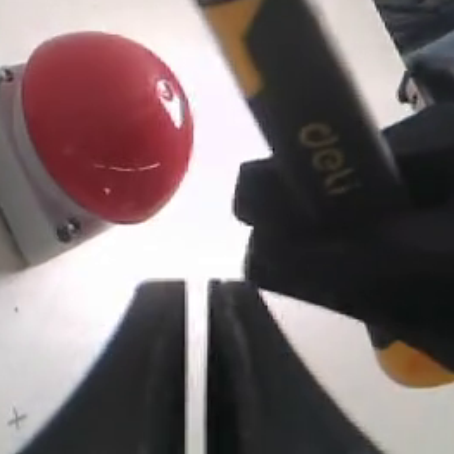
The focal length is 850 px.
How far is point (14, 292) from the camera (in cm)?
34.9
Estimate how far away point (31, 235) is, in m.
0.355
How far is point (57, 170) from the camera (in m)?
0.335
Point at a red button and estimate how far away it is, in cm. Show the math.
Pixel: (104, 106)
Edges: (36, 49), (175, 188)
Size in the image = sqrt((175 - 36)^2 + (188 - 49)^2) = 197 px
Physical size ≈ 8.3 cm
Distance = focal length * physical size / size in the image = 850 * 8.3 / 197 = 35.8 cm
